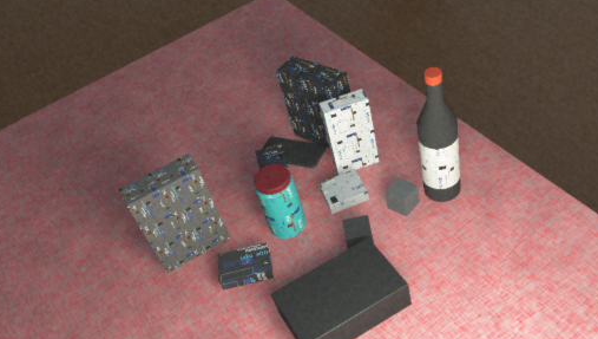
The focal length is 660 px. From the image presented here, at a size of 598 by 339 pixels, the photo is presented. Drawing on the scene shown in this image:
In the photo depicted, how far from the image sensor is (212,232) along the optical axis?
1.364m

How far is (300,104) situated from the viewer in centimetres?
148.7

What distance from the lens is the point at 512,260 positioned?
120.9 centimetres

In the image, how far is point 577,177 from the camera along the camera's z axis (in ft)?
8.044

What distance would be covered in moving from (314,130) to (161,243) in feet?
1.446

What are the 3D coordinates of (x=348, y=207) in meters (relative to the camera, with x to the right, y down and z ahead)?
(0.105, 0.080, 1.388)

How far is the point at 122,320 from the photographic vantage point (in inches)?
51.44

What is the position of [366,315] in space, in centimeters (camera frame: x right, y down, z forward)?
(11.7, 25.5, 113.8)

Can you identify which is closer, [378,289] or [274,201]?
[378,289]

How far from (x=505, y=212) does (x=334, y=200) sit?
1.136ft

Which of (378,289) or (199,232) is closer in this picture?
(378,289)

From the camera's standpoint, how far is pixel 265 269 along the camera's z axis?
1282 millimetres

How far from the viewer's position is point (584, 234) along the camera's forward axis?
1.215 metres

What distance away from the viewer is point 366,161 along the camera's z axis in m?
1.455

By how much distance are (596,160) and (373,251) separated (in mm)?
1636

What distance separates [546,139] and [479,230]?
151.1cm

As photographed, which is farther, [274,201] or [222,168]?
[222,168]
